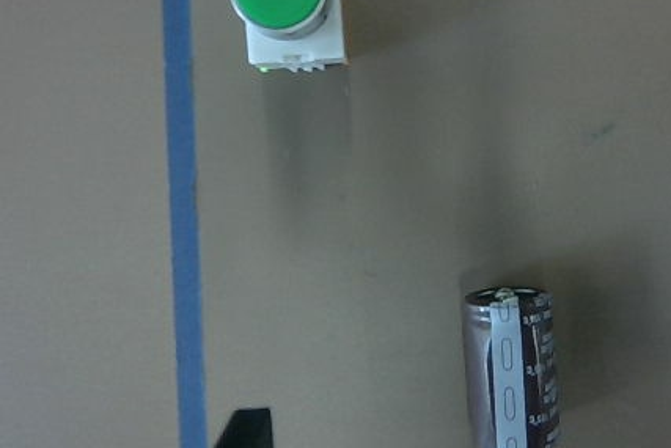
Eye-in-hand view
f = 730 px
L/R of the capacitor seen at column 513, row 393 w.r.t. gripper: right
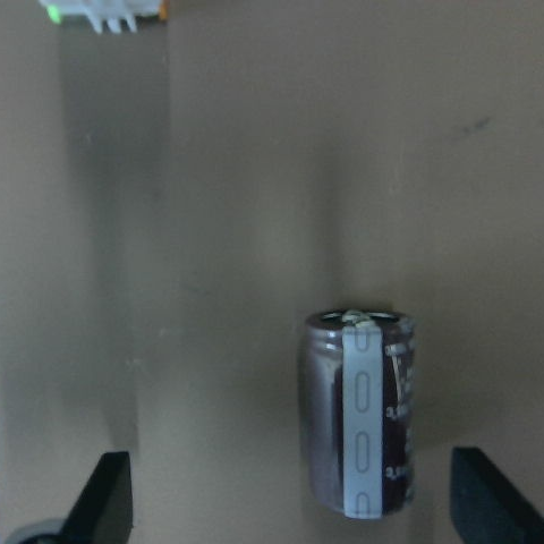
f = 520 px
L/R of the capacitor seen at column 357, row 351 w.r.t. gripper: right
